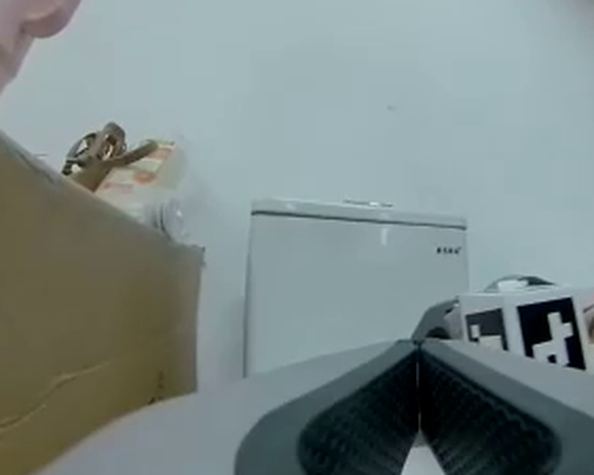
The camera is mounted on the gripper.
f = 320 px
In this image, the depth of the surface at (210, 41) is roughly 0.74 m.
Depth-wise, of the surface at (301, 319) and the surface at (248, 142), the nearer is the surface at (301, 319).
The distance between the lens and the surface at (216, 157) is 0.70 m.
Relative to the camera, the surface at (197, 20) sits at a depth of 0.74 m.
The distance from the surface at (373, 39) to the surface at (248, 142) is 0.47 m.
